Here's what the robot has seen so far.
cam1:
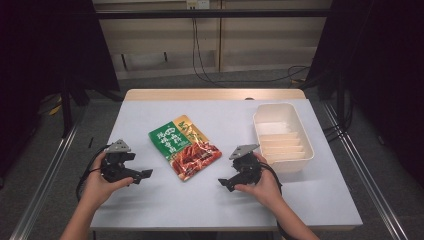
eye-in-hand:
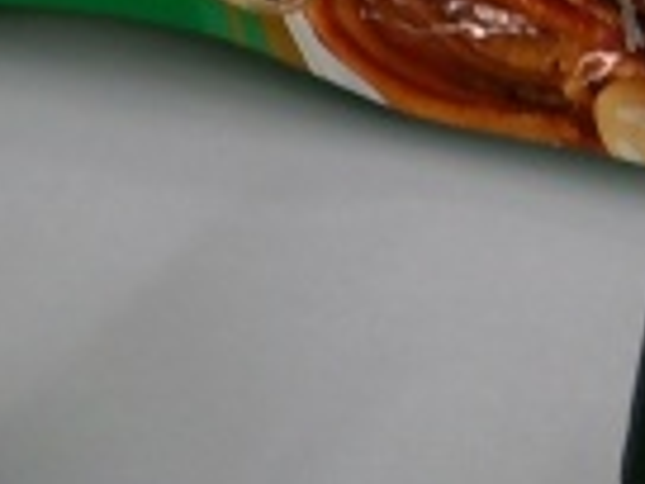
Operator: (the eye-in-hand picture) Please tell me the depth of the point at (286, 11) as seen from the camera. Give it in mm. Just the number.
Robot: 179
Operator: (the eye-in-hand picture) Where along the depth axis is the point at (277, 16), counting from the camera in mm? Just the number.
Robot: 178
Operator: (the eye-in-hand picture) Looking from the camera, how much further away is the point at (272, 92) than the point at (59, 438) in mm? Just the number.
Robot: 41
